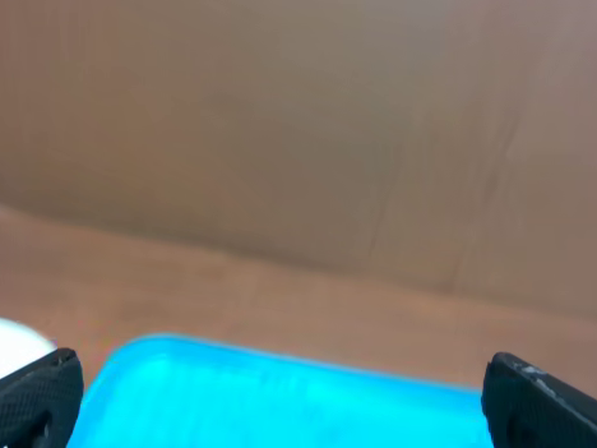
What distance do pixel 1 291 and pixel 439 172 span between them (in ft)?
1.879

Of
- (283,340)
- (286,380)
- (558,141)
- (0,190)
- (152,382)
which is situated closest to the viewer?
(152,382)

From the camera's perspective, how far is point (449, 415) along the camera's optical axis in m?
0.400

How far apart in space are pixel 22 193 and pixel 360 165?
53.3 centimetres

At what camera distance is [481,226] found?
0.640 meters

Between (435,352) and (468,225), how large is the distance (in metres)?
0.226

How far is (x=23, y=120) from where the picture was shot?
0.595 meters

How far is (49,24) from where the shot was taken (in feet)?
1.783

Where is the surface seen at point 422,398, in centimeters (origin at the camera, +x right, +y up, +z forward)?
(12.1, -17.0, 40.6)

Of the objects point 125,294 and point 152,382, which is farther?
point 125,294

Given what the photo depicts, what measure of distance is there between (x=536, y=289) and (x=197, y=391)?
577 millimetres

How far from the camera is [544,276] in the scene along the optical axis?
676 millimetres

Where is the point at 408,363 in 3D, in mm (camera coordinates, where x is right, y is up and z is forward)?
(125, -158, 473)

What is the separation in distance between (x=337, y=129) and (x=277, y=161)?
0.316 feet

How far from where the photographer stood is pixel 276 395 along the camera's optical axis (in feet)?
1.235

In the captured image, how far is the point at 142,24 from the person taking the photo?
53.7 cm

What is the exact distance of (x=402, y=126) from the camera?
579 millimetres

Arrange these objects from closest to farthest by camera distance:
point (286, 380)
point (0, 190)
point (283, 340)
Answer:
1. point (286, 380)
2. point (283, 340)
3. point (0, 190)

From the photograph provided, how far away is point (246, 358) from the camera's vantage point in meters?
0.399

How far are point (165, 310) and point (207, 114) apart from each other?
0.278 m

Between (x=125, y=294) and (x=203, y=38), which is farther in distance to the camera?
(x=203, y=38)

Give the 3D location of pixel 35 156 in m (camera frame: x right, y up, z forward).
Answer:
(-0.404, 0.104, 0.616)

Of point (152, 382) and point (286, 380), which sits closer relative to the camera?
point (152, 382)
